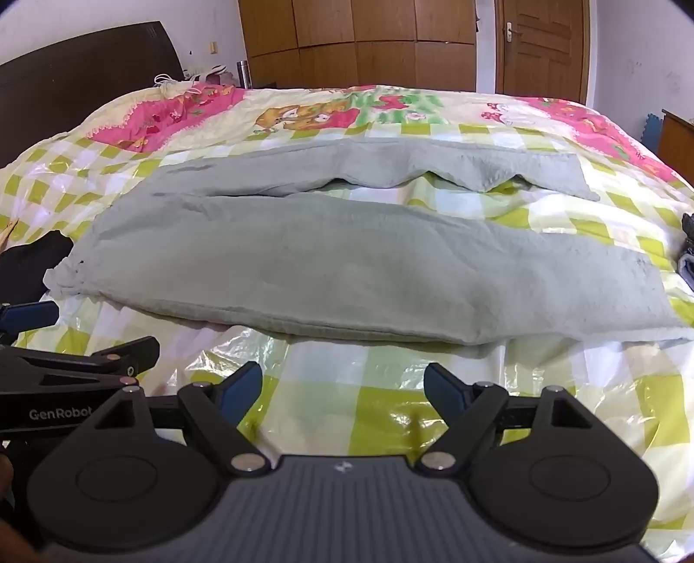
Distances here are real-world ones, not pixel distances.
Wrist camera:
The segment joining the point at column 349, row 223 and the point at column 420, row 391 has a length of 0.19 m.
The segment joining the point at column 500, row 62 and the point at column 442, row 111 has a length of 2.33 m.
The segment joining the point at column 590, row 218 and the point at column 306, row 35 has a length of 2.39 m.
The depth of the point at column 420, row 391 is 0.19 m.
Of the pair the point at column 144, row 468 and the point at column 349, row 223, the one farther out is the point at column 349, row 223.
